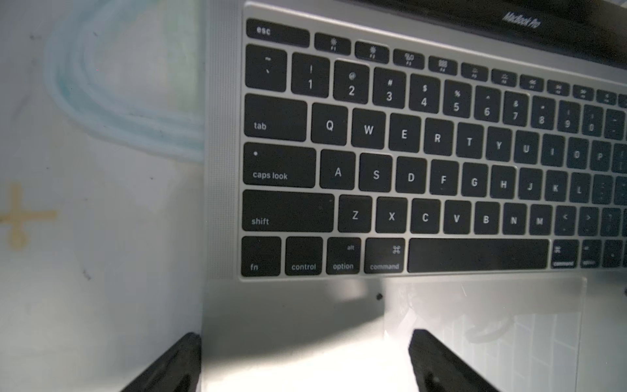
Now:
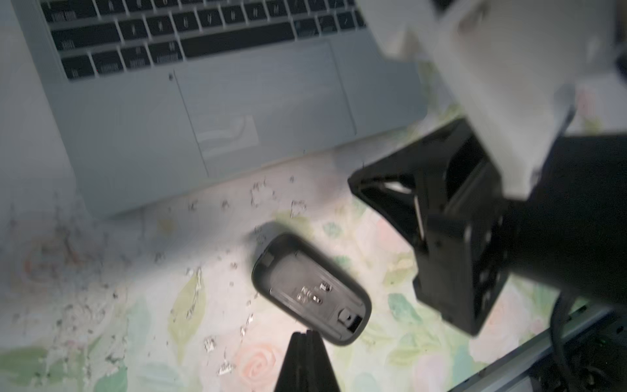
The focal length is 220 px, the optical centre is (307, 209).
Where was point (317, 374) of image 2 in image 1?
on the gripper
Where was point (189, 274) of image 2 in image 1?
out of view
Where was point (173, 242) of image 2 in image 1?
out of view
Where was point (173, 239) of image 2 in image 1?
out of view
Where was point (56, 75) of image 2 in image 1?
[229, 277]
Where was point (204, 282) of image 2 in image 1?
out of view
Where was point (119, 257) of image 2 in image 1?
out of view
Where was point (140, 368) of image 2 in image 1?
out of view
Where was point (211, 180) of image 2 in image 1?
out of view
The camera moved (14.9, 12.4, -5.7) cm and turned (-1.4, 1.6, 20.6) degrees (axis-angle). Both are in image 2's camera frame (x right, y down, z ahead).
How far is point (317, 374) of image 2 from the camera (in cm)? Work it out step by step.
Same point in image 1: it moves with the camera, so can't triangulate
Depth: about 6.7 cm
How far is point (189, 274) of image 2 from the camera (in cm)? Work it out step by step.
Same point in image 1: out of view, so can't triangulate
Depth: about 17.7 cm
